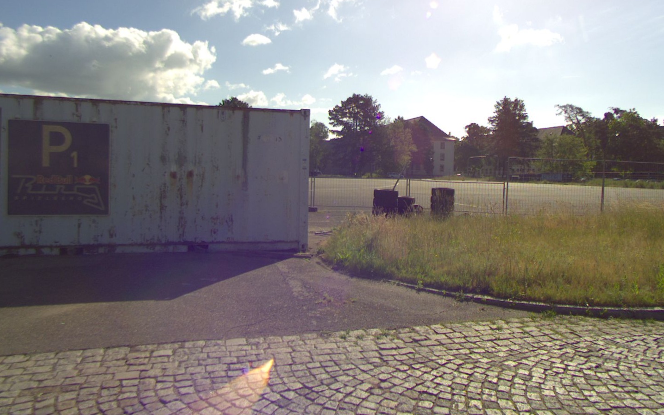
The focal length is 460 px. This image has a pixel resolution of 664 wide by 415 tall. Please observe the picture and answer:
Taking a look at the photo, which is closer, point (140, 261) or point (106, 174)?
point (140, 261)

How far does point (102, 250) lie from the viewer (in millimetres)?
7968

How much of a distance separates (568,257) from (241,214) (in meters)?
5.44

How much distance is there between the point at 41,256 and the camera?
755 cm

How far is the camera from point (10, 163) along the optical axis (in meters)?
7.48

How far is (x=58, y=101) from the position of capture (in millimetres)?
7590

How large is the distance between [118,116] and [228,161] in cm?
197

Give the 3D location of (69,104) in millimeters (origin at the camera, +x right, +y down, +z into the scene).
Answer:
(-4379, -1656, 7678)

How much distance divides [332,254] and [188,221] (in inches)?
103

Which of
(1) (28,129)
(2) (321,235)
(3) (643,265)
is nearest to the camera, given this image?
(3) (643,265)

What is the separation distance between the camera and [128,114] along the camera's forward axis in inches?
310

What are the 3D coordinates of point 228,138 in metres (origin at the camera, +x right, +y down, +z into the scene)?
(-1.88, -1.22, 8.33)

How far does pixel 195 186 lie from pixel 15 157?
9.20 ft

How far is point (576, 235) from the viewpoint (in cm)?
982

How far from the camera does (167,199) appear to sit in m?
8.14

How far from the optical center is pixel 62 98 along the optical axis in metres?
7.59

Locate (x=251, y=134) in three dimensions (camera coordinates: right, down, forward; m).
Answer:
(-1.48, -1.29, 8.44)

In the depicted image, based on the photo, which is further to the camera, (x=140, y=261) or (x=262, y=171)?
(x=262, y=171)

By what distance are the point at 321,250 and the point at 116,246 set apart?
11.7ft

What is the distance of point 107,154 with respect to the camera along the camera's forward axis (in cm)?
783

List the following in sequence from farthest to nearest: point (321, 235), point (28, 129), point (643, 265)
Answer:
point (321, 235) > point (28, 129) > point (643, 265)

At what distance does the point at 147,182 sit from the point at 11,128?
220cm

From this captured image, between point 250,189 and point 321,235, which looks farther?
point 321,235
